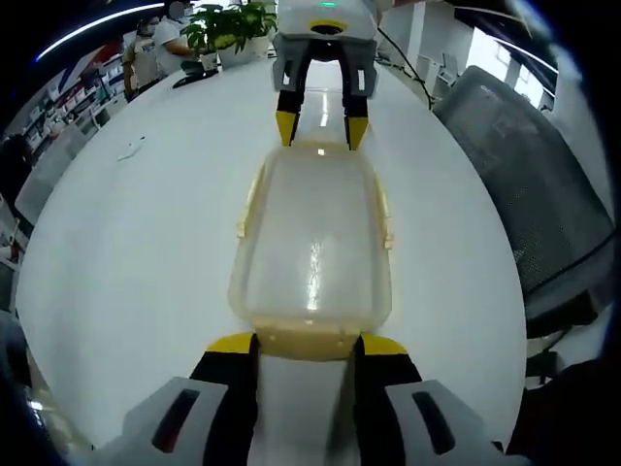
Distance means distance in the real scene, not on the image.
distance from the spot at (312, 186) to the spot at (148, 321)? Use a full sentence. Going straight from the spot at (312, 186) to the spot at (148, 321) covers 18.7 centimetres.
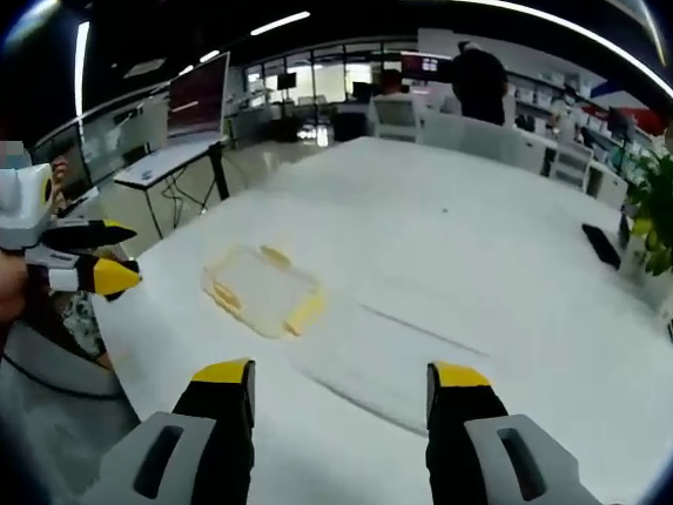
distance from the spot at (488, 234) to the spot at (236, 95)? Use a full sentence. Going straight from the spot at (488, 234) to the spot at (236, 95) covers 565.3 centimetres.
